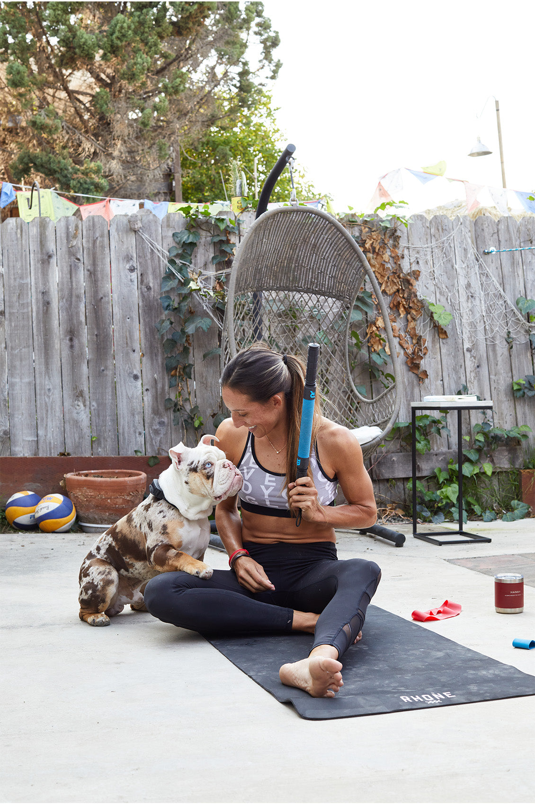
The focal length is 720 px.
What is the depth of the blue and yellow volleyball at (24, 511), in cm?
422.7
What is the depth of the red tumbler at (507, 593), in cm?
244.5
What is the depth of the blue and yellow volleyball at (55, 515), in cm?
416.8
